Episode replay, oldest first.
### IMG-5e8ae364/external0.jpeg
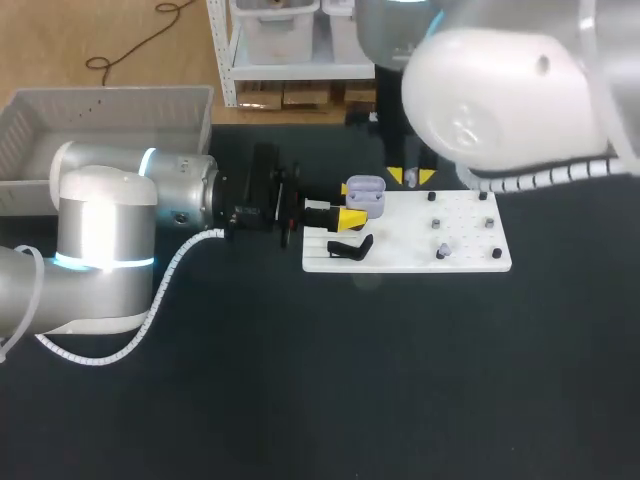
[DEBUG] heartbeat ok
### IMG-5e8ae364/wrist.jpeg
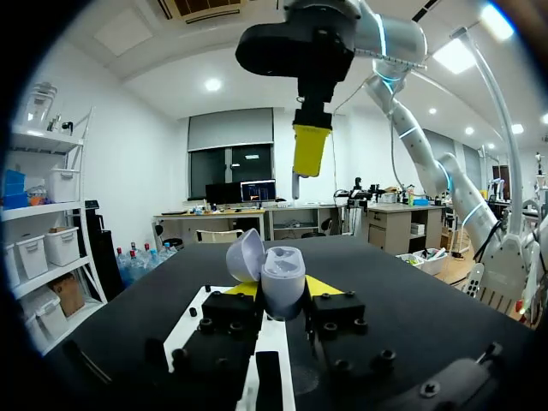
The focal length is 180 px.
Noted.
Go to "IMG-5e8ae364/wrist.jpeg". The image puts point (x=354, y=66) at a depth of 63 inches.
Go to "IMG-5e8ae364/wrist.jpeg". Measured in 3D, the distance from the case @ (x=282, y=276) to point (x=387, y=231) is 72 inches.
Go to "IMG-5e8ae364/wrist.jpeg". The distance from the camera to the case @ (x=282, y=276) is 4 inches.
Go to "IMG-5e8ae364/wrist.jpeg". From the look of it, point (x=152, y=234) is 85 inches from the camera.
